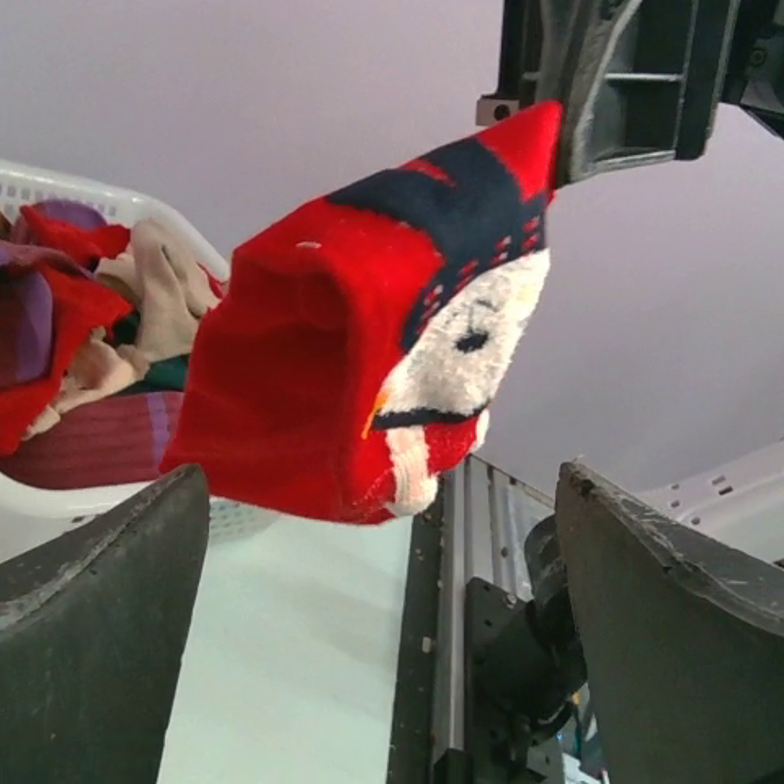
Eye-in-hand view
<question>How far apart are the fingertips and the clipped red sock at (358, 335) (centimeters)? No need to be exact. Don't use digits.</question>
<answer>Four centimetres</answer>
